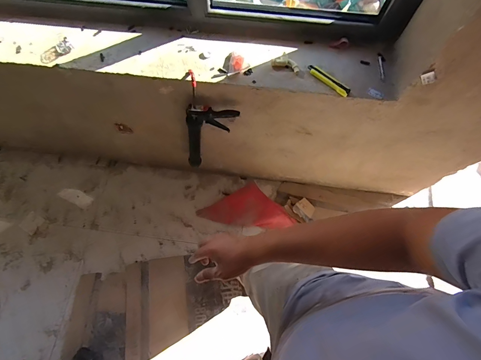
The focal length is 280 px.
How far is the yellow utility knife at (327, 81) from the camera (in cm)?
88.2
